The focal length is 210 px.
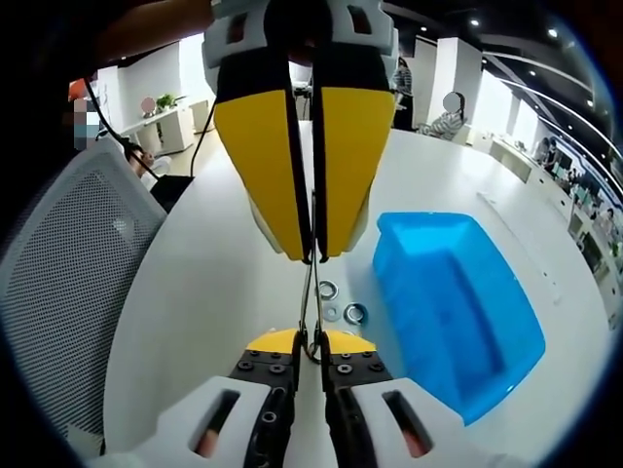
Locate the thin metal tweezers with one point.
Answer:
(309, 298)

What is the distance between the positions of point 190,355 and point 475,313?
0.831 feet

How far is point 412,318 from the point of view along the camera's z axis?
0.12 meters

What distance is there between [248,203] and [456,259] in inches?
10.36

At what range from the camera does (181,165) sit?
2172 mm

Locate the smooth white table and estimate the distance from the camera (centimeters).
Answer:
(213, 292), 16.1 centimeters

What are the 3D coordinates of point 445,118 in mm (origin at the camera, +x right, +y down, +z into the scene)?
(1317, -1193, 1477)

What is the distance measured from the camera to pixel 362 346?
8.7 cm

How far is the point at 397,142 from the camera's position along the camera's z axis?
0.51m

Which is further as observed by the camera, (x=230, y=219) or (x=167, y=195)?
(x=167, y=195)

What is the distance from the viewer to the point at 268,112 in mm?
43

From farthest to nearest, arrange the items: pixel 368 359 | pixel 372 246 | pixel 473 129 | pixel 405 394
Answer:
pixel 473 129
pixel 372 246
pixel 368 359
pixel 405 394

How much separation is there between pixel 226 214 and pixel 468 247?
0.938 feet

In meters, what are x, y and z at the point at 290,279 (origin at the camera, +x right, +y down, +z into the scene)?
(-0.020, 0.036, 0.177)

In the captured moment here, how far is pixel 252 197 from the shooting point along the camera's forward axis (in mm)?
49

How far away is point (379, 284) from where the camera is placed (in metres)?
0.17

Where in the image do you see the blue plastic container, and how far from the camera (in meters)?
[457,302], 0.155 meters

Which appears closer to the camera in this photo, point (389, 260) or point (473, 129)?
point (389, 260)

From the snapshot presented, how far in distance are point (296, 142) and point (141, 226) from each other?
27.2 centimetres

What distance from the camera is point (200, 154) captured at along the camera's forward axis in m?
2.38
